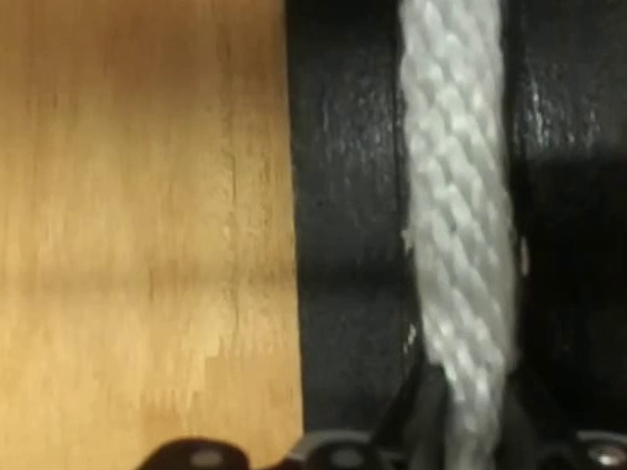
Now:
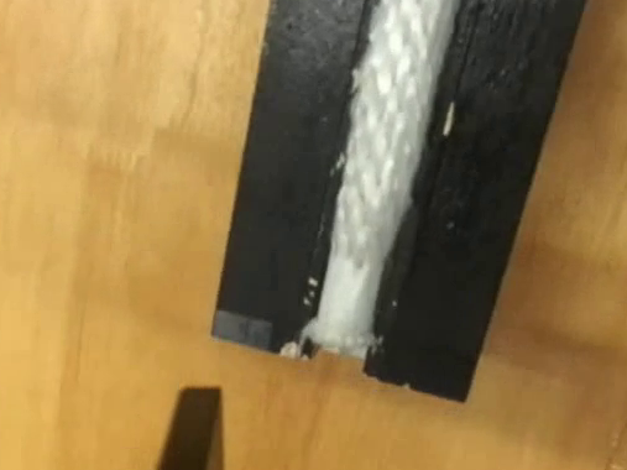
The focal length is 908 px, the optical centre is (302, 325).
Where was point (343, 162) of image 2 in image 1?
[419, 338]
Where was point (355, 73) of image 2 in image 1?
[405, 234]
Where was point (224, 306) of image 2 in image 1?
out of view
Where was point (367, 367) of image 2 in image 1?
out of view
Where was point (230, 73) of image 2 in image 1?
[272, 281]
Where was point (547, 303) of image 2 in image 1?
out of view
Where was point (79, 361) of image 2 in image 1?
out of view
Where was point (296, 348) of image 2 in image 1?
out of view
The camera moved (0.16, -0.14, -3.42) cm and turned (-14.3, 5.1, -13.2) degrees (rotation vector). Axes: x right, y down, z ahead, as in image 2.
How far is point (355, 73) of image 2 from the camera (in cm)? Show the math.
Match in image 1: (405, 234)
Lens distortion: small
With the camera's turn undone = (405, 234) rotated by (14.3, -5.1, 13.2) degrees = (373, 16)
Disparity in y = 16 - 73 = -57 px
Pixels from centre = 16 - 325 = -309 px
Depth = (focal length * move down - pixels from centre * move ahead) / disparity = (908 * (-0.14) - (-309) * (-3.42)) / (-57) = (-127.12 - 1056.78) / (-57) = -1183.9 / (-57) = 20.8 cm
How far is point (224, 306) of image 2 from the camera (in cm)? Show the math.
Match in image 1: out of view, so can't triangulate
Depth ≈ 23.3 cm
